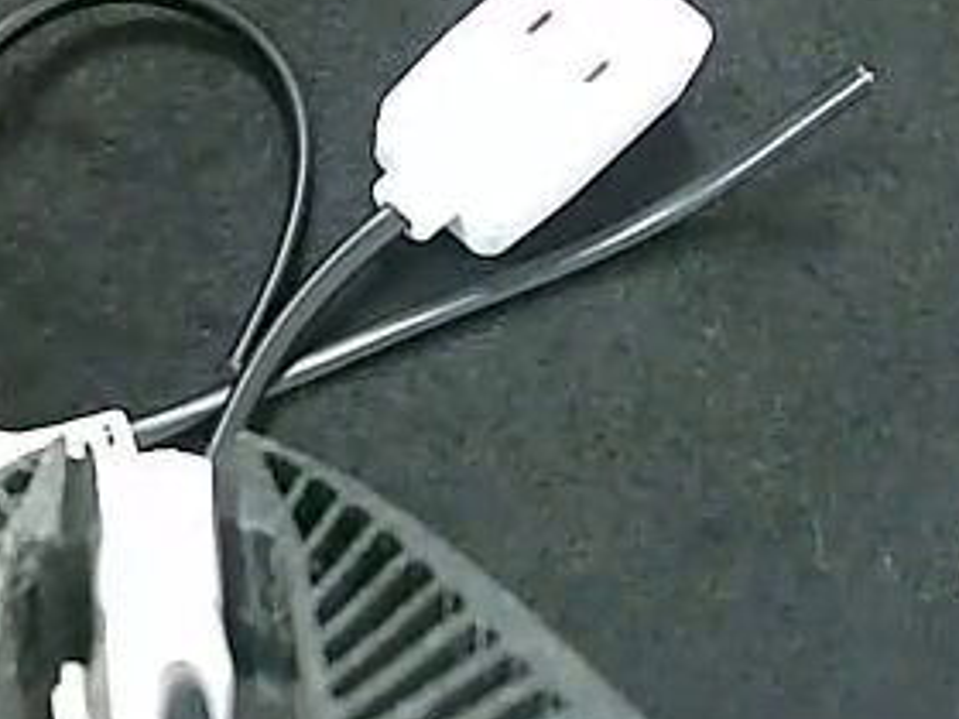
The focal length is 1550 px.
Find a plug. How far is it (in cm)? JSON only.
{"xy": [546, 80], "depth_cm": 23.6}
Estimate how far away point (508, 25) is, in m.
0.241
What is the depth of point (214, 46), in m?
0.256
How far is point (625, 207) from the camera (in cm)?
25.0
